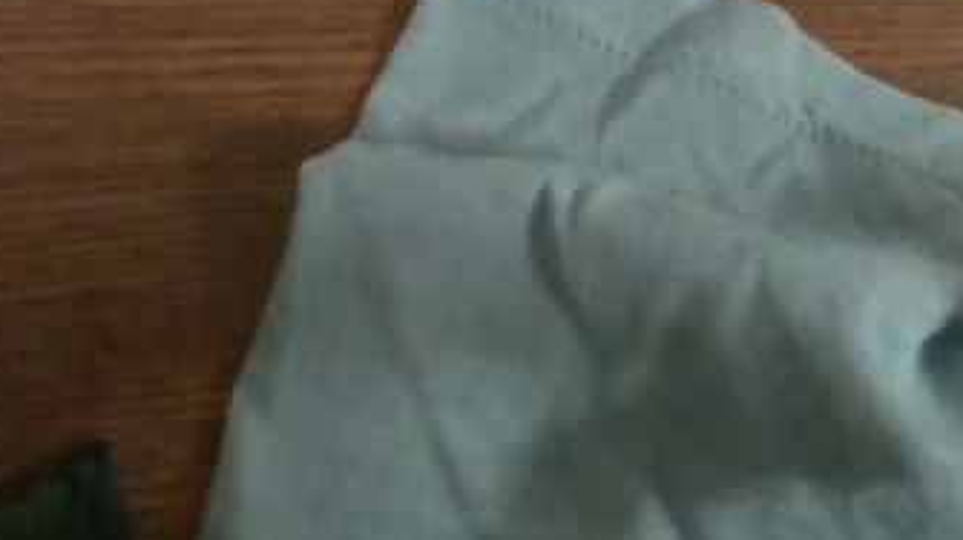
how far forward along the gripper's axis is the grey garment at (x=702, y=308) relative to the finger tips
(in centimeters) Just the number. 3.7
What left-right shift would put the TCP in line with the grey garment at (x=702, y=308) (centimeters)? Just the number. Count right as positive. 1.8
